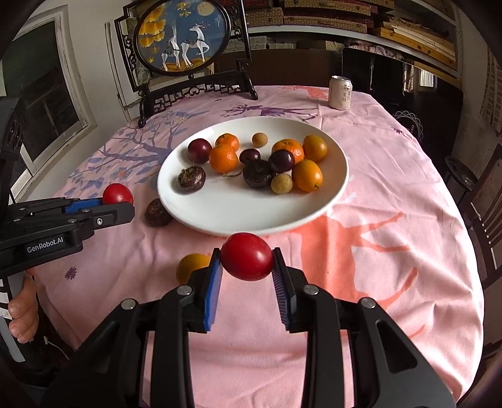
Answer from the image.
> From this photo, how wide is the red tomato at (246, 255)?
Approximately 1.2 inches.
> Could you estimate how far the drink can is from the camera?
Approximately 15.3 inches.
> Between the red tomato at (246, 255) and the drink can at (340, 87), how far is it?
Approximately 19.6 inches.
> Find the distance between the white plate and the camera.
Approximately 8.9 inches.
